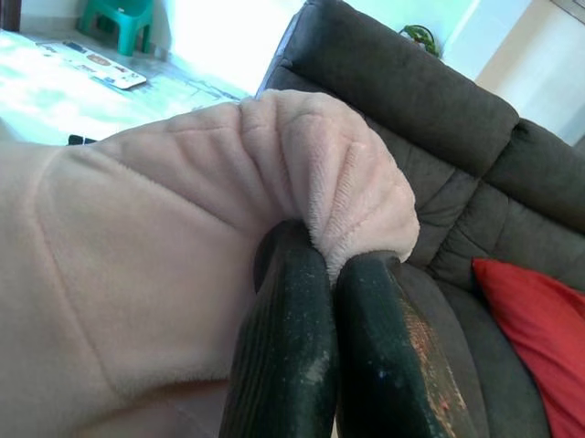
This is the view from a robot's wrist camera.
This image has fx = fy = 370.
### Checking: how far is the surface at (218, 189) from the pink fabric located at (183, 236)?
Straight line: 1.7 cm.

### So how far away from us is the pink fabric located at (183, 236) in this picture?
It's about 10.3 cm away.

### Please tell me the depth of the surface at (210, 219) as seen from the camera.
It's 10.4 cm away.

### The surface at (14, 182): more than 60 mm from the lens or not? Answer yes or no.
yes

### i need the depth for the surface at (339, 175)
8.4 cm from the camera.

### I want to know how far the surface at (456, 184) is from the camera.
Roughly 107.2 cm from the viewpoint.

